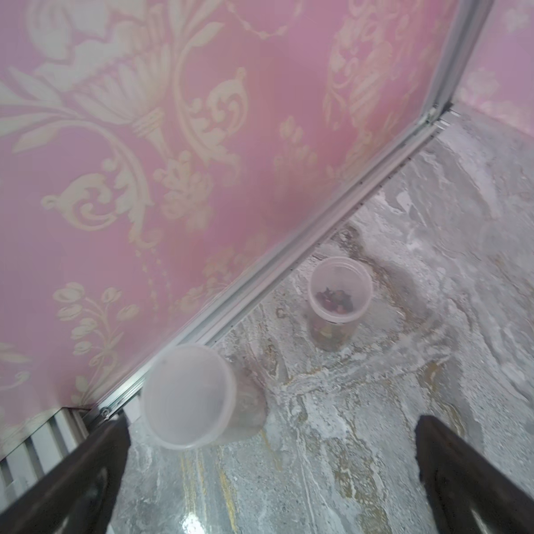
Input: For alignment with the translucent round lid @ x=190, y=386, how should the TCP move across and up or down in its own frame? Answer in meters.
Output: left: 0.048m; down: 0.053m
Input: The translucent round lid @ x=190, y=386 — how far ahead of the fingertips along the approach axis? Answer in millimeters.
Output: 65mm
